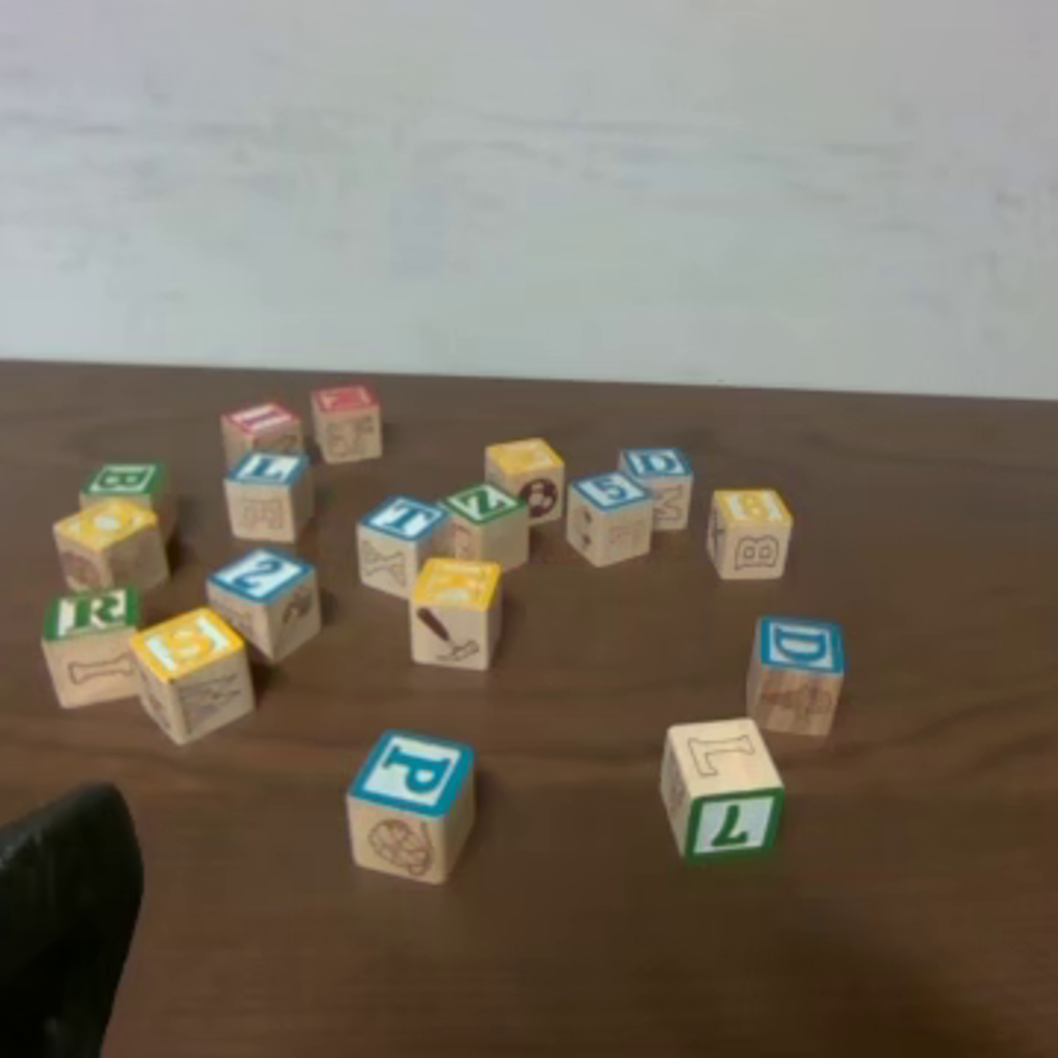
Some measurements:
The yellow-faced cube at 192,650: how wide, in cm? About 3.5cm, judging by the image.
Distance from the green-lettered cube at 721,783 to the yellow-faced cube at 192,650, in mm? Approximately 181mm.
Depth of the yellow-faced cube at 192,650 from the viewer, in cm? Roughly 32.1cm.
